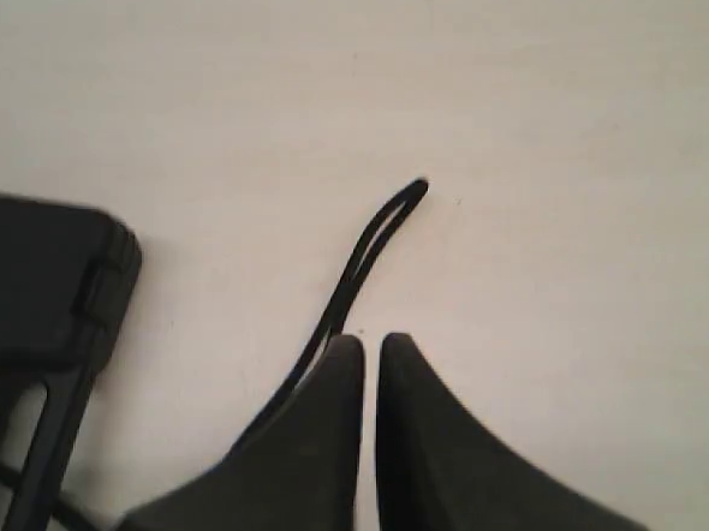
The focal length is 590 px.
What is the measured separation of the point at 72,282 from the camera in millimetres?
272

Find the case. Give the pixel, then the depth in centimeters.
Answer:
[40, 298], 27.0 centimeters

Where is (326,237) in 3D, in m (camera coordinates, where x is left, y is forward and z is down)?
(0.017, 0.357, -0.017)

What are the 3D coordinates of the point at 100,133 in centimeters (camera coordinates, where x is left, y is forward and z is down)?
(15.9, 37.1, -8.3)

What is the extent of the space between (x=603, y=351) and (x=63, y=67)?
0.381 m

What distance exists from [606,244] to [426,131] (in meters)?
0.133

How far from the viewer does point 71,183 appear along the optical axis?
35.9 centimetres

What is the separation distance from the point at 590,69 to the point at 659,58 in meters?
0.052

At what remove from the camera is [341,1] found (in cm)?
41.7

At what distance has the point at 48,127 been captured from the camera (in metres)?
0.370

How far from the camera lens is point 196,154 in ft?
1.214

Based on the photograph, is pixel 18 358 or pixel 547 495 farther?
pixel 18 358

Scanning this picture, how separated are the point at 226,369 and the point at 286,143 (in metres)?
0.145

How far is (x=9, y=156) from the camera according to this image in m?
0.362

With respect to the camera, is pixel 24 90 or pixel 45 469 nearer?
pixel 45 469

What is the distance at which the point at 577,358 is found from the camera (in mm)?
344

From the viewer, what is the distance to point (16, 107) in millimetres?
374

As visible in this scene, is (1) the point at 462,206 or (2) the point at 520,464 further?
(1) the point at 462,206
